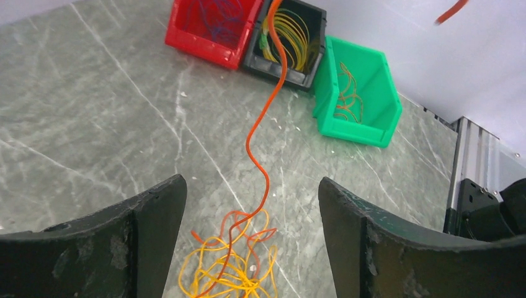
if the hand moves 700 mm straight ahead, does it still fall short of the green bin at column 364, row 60 No
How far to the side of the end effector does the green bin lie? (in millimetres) 191 right
